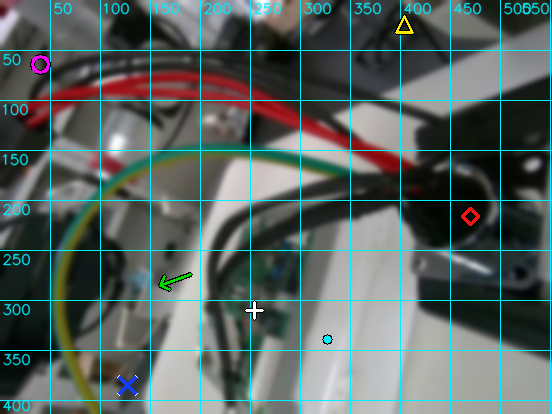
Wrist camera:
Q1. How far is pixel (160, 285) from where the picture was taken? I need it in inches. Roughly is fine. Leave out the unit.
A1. 103

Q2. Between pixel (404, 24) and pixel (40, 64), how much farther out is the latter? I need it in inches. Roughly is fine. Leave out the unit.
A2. 24

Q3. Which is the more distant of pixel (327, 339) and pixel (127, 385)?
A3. pixel (127, 385)

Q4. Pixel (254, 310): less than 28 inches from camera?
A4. Yes.

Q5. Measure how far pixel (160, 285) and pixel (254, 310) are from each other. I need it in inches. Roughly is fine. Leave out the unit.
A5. 99

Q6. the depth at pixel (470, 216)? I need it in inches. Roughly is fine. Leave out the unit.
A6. 3

